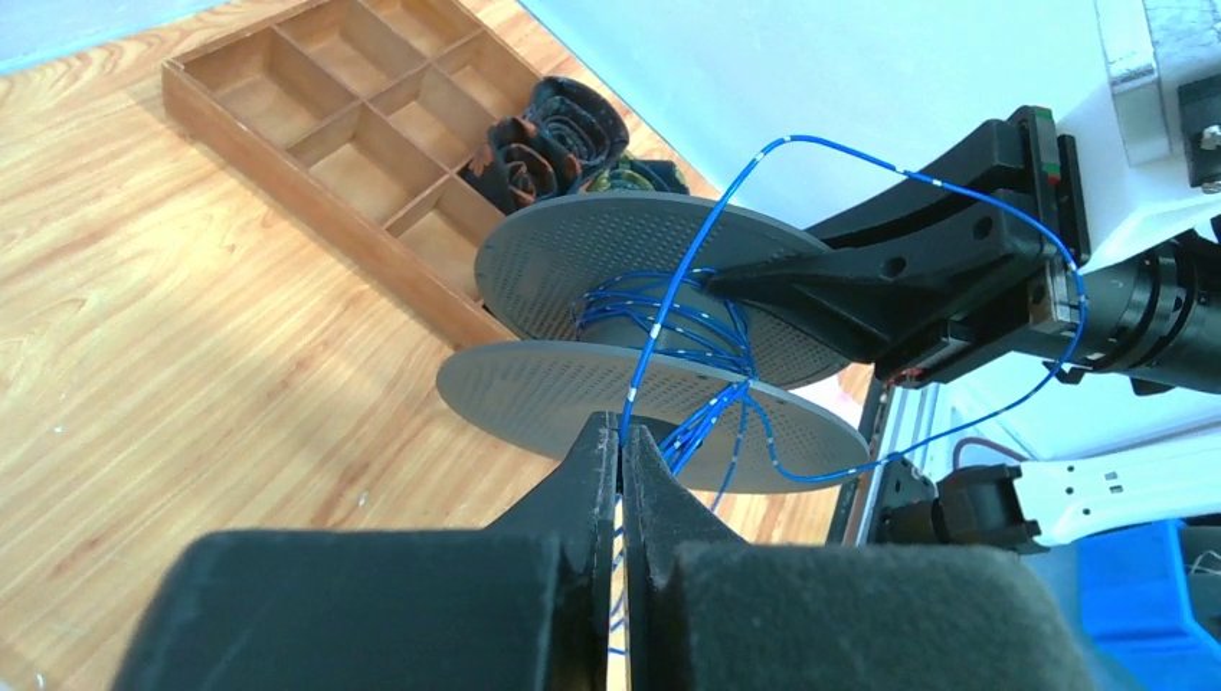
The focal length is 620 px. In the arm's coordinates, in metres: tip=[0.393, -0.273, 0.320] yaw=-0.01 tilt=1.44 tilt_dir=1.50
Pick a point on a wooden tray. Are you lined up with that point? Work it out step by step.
Wooden tray: at (344, 100)
Going straight down, the gripper lands at: (397, 607)
Gap right in the picture ≈ -0.122 m
Gap up in the picture ≈ 0.351 m
Picture right, in the arm's axes = (cos(yaw), sin(yaw)) = (cos(-0.01), sin(-0.01)) = (1.000, -0.010)
Picture up, in the arm's axes = (-sin(yaw), cos(yaw)) = (0.010, 1.000)
Move = gap right * picture right + gap up * picture up = -0.122 * (1.000, -0.010) + 0.351 * (0.010, 1.000) = (-0.118, 0.352) m
New position = tip + move = (0.393, -0.273) + (-0.118, 0.352) = (0.275, 0.079) m
Distance to move = sqrt((-0.118)^2 + 0.352^2) = 0.371 m
Lined up (within 0.02 m)? 0.371 >= 0.02, so no
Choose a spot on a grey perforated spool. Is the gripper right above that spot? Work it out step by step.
Grey perforated spool: at (582, 238)
Going straight down, the gripper lands at: (397, 607)
Gap right in the picture ≈ 0.012 m
Gap up in the picture ≈ 0.116 m
Picture right, in the arm's axes = (cos(yaw), sin(yaw)) = (cos(-0.01), sin(-0.01)) = (1.000, -0.010)
Picture up, in the arm's axes = (-sin(yaw), cos(yaw)) = (0.010, 1.000)
Move = gap right * picture right + gap up * picture up = 0.012 * (1.000, -0.010) + 0.116 * (0.010, 1.000) = (0.013, 0.116) m
New position = tip + move = (0.393, -0.273) + (0.013, 0.116) = (0.406, -0.157) m
Distance to move = sqrt(0.013^2 + 0.116^2) = 0.117 m
Lined up (within 0.02 m)? 0.117 >= 0.02, so no
